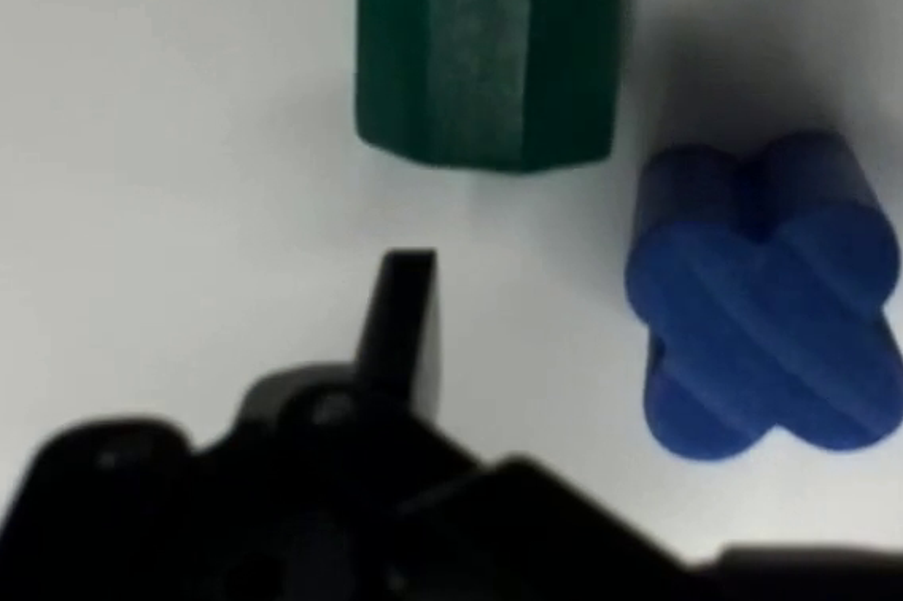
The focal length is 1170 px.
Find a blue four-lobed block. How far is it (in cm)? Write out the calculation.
Position in the image: (770, 321)
Endpoints: (633, 310), (898, 285)
Size in the image = √((898 − 633)² + (310 − 285)²) = 266 px
Actual size ≈ 3.6 cm
Distance from the camera = focal length × actual size / size in the image = 1170 × 3.6 / 266 = 15.8 cm
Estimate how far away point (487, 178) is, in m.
0.196
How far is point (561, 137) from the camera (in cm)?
15.3
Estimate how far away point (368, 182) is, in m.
0.198
